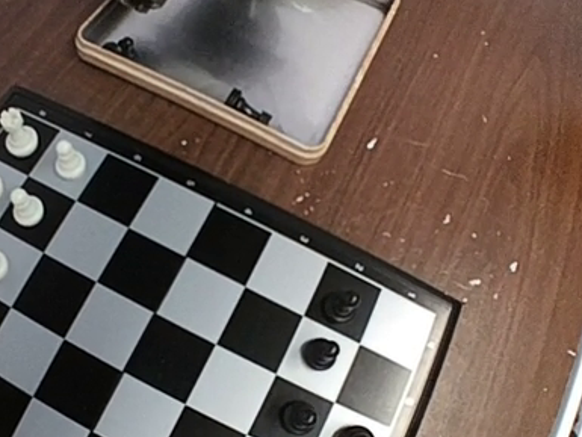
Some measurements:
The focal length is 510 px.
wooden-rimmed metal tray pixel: (263,21)
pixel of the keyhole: no keyhole in view
